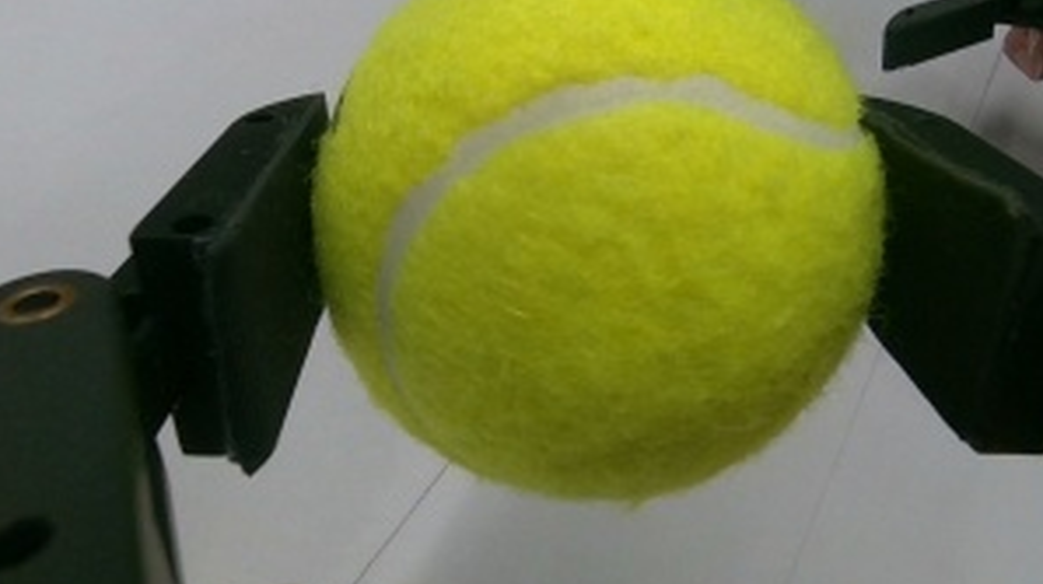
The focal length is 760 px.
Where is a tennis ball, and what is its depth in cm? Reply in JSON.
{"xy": [600, 173], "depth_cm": 7.5}
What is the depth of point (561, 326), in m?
0.08
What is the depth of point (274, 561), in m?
0.18
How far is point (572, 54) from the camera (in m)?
0.08
